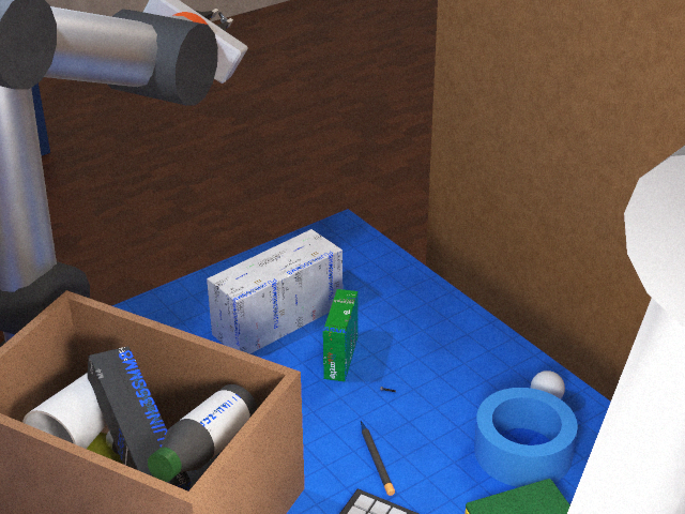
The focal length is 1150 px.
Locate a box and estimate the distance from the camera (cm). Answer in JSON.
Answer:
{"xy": [128, 409], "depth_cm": 116.3}

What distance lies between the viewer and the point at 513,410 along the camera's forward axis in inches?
52.14

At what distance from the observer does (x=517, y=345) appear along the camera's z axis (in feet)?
4.801

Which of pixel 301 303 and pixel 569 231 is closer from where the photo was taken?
pixel 301 303

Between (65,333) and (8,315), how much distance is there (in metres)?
0.076

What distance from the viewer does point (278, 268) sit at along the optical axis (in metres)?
1.445

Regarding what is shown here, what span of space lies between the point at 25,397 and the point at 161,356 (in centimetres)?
15.6

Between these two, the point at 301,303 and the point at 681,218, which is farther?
the point at 301,303

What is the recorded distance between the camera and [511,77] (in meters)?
1.578

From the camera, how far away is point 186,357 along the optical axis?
1224 millimetres

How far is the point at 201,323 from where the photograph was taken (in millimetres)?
1501

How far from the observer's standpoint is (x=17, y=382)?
1.225 m

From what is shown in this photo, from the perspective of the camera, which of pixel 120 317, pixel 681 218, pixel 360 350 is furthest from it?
pixel 360 350

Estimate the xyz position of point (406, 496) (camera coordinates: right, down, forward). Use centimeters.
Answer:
(6.9, 26.0, 125.7)

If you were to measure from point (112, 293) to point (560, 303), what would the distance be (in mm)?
1555

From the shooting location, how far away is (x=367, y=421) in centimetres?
135.2

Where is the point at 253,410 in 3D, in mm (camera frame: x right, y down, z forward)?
(-91, 157, 1174)

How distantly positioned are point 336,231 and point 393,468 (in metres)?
0.474
